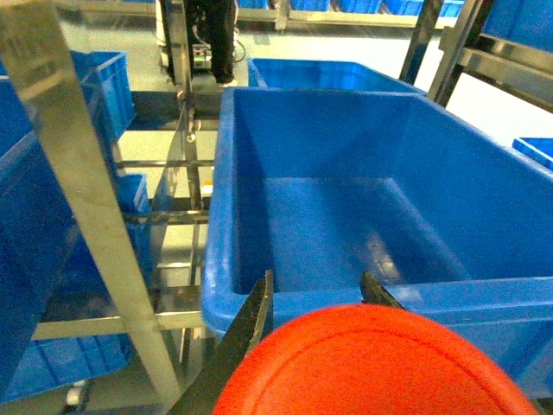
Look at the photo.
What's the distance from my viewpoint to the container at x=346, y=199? Roughly 627 mm.
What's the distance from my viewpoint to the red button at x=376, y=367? Roughly 80 mm.
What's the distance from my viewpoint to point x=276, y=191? Roughly 634 mm.
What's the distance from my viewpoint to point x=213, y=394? Roughly 62 mm.
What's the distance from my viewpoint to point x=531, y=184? Roughly 372 mm.
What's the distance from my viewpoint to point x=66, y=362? Roughly 674 mm.
